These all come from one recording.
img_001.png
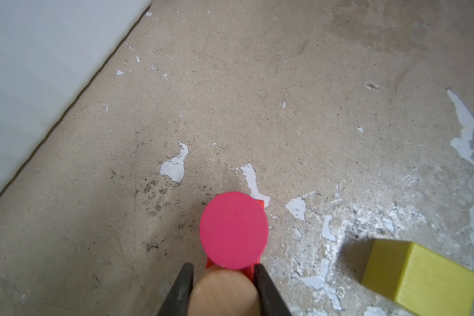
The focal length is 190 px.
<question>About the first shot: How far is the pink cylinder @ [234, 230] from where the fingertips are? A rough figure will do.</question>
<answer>3cm</answer>
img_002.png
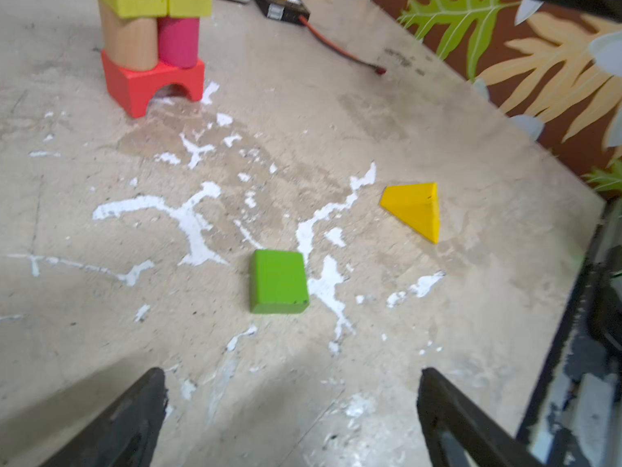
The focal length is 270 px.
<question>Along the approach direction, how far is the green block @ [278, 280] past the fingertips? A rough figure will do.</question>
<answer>6cm</answer>
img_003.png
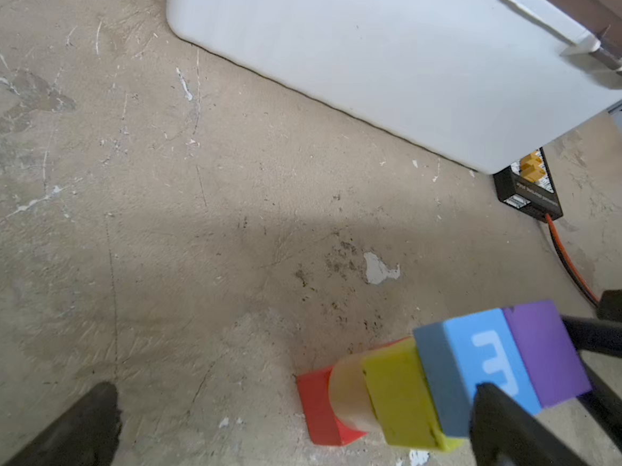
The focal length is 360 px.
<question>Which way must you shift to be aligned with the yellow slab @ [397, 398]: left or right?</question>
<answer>right</answer>
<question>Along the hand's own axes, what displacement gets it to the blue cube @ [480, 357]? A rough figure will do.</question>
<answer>6cm right, then 0cm up, then 2cm forward</answer>
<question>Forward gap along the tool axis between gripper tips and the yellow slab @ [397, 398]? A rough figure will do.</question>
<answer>2cm</answer>
